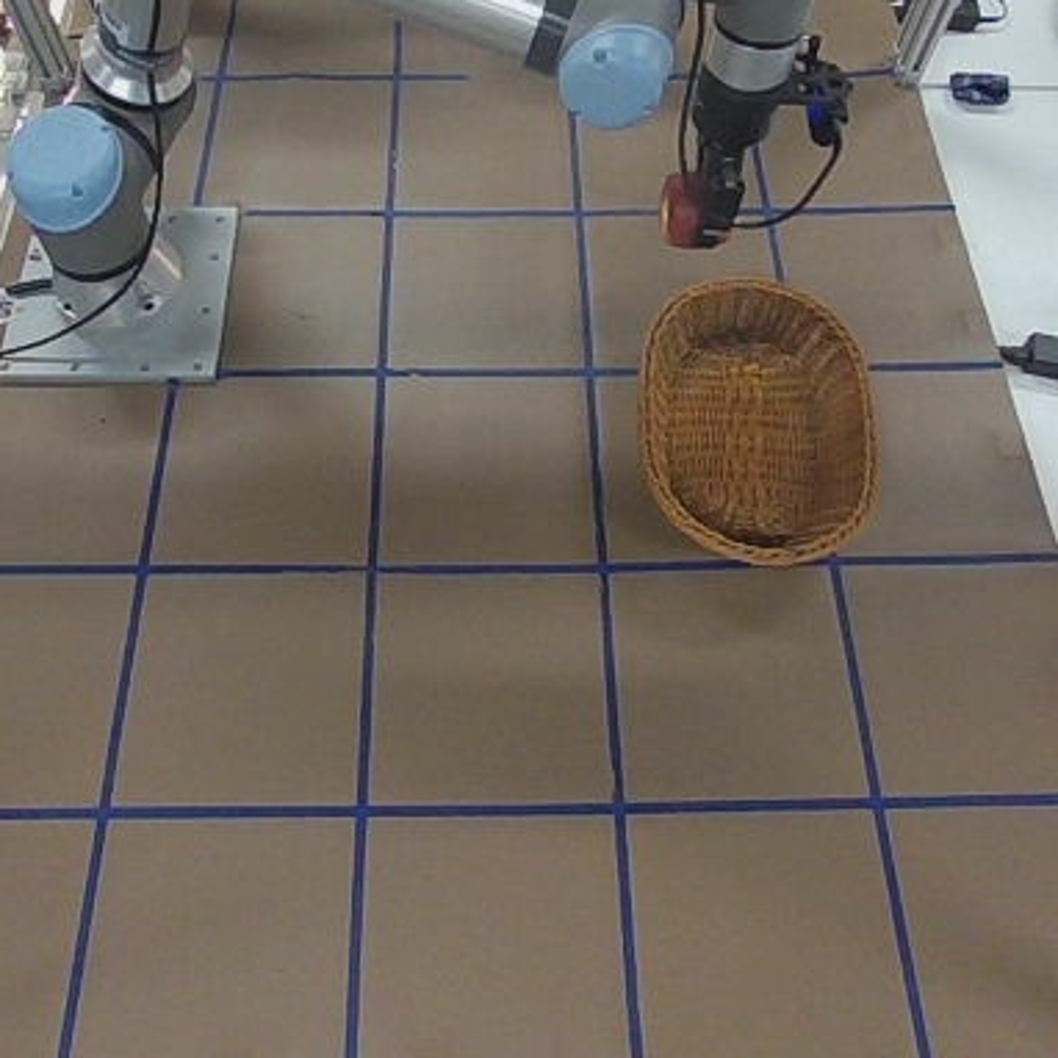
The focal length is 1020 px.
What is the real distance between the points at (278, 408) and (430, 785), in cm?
45.0
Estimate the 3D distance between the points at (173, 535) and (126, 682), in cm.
15.8
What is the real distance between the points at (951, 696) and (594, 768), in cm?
35.7
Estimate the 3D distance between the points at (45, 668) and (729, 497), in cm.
71.9
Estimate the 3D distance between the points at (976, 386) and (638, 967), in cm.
72.6
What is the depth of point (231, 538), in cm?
108.5
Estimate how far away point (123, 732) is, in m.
0.980
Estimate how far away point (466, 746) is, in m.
0.976
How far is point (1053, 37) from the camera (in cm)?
156.8
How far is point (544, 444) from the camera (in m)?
1.137
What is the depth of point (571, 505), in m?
1.099
